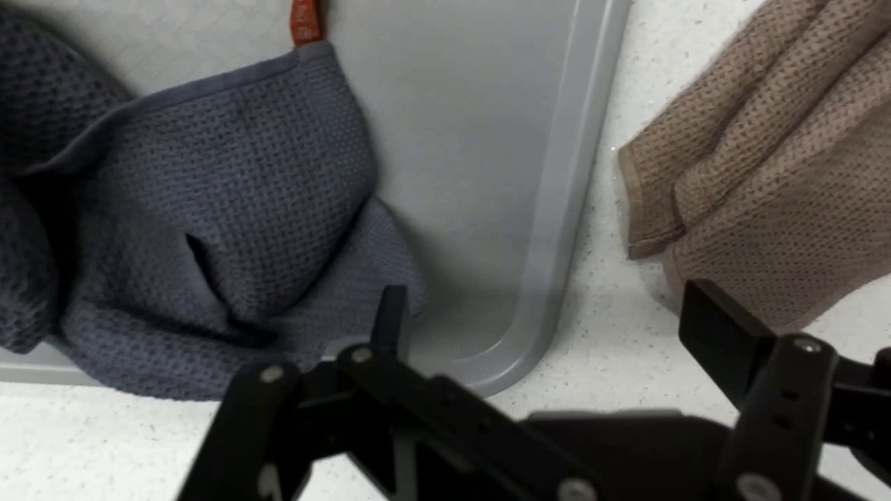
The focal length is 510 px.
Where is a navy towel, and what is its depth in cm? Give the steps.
Position in the image: (250, 153)
Edge pixels: (208, 77), (213, 400)
Apparent size = sqrt((213 - 208)**2 + (400 - 77)**2) = 323 px
True size ~ 14.3 cm
Depth = focal length * true size / apparent size = 510 * 14.3 / 323 = 22.6 cm
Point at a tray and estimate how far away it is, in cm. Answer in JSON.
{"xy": [480, 140], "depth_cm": 26.4}
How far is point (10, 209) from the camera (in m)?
0.20
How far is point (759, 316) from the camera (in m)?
0.30
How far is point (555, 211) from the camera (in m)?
0.27
